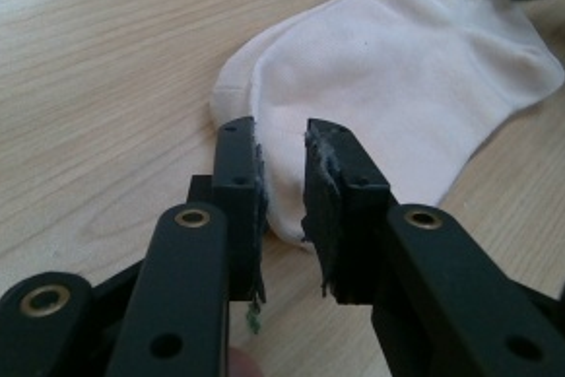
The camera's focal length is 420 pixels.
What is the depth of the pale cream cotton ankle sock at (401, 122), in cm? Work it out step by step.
Real size ~ 8.9 cm
Edge pixels: (332, 2), (443, 193)
Size in pixels = sqrt((443 - 332)**2 + (193 - 2)**2) = 221 px
Depth = focal length * real size / size in pixels = 420 * 8.9 / 221 = 16.9 cm
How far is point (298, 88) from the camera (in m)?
0.144
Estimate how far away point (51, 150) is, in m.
0.122
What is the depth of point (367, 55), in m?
0.164
